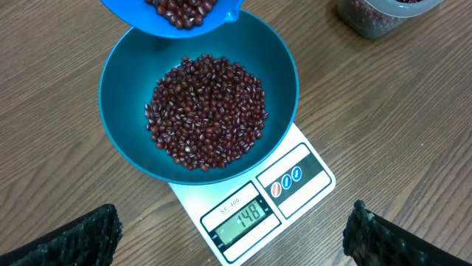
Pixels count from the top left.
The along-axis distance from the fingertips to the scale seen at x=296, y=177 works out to 6 in.
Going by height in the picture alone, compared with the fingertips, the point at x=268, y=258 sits lower.
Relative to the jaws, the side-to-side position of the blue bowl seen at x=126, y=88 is 4 in left.
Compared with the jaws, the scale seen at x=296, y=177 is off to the right.
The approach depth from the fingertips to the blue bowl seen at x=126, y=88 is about 6 in.
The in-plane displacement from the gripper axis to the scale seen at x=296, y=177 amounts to 3 in right and 3 in down.
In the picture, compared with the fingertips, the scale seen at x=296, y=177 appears higher.
